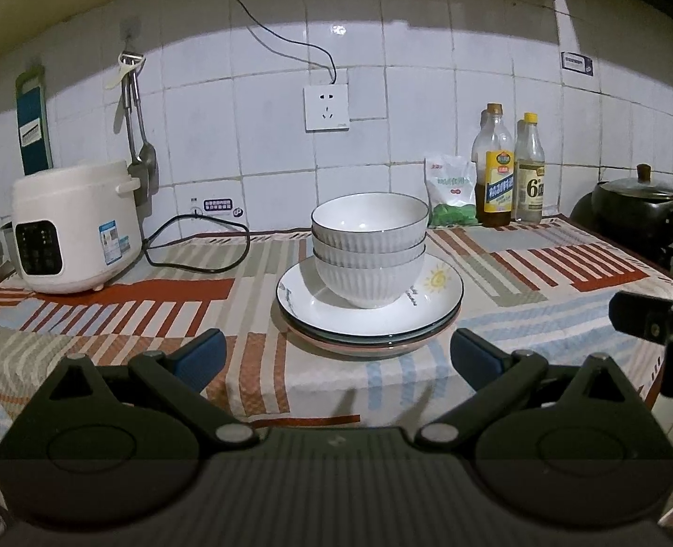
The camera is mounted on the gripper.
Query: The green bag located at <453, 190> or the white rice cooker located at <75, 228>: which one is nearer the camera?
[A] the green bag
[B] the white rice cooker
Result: [B] the white rice cooker
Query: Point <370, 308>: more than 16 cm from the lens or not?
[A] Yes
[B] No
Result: [A] Yes
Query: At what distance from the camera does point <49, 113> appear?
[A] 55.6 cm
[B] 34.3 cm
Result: [A] 55.6 cm
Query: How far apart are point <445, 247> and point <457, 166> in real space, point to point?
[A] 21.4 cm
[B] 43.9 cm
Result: [A] 21.4 cm
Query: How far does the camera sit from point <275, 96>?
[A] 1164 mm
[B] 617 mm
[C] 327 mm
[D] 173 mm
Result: [B] 617 mm
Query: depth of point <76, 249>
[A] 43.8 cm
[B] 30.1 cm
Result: [A] 43.8 cm
